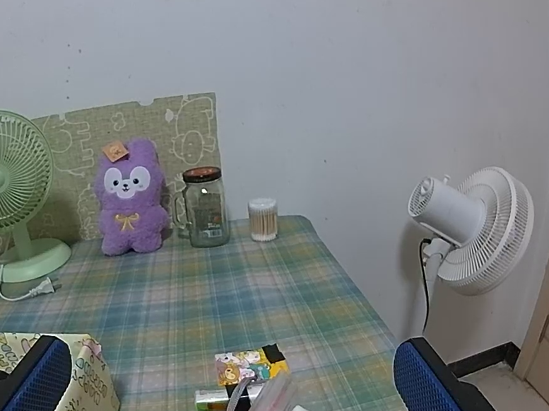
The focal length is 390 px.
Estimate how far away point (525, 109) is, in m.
0.834
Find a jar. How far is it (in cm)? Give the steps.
Position in the image: (198, 206)
Edge pixels: (193, 168), (204, 247)
Apparent size = sqrt((204 - 193)**2 + (247 - 168)**2) = 80 px
True size ~ 15.2 cm
Depth = focal length * true size / apparent size = 390 * 15.2 / 80 = 74.1 cm
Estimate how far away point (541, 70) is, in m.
0.795
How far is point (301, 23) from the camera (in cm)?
72.2
